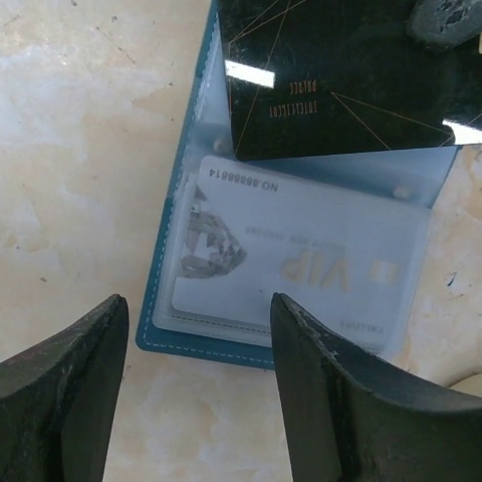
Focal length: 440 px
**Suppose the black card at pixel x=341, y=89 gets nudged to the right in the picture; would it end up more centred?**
No.

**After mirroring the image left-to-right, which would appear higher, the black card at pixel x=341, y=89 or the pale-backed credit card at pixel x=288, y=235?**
The black card.

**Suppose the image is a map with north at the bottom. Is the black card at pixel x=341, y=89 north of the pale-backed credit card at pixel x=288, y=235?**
No.

